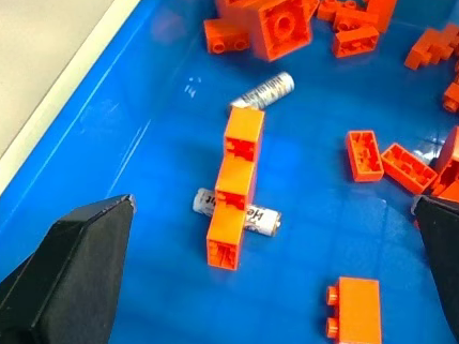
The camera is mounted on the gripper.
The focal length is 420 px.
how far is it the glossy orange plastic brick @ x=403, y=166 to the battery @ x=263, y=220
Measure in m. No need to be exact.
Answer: 0.09m
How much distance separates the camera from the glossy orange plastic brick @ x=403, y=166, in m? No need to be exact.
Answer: 0.23m
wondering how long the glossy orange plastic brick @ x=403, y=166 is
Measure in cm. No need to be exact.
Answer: 3cm
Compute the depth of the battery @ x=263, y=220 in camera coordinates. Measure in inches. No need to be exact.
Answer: 8in
